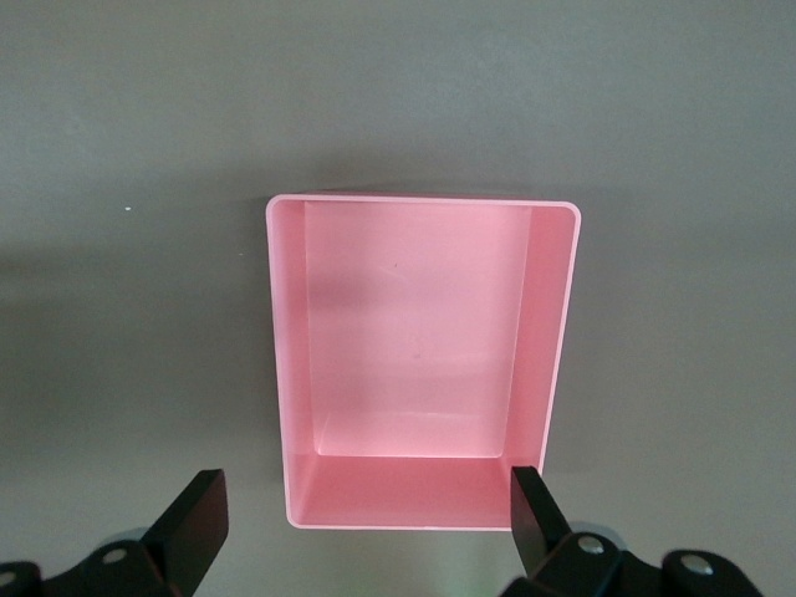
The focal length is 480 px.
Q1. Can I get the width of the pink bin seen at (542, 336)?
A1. about 24.1cm

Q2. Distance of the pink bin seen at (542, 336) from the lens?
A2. about 43.5cm

